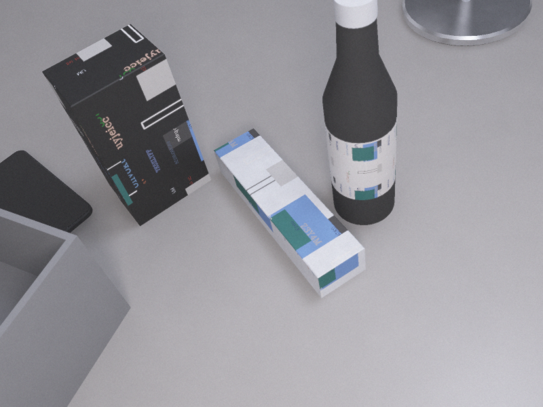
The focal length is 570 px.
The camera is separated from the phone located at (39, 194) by 630 millimeters.
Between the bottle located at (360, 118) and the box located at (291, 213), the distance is 125 millimeters.
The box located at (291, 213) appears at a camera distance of 525 millimeters.
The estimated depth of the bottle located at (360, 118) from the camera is 439 millimeters.
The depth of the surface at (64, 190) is 628 millimeters.
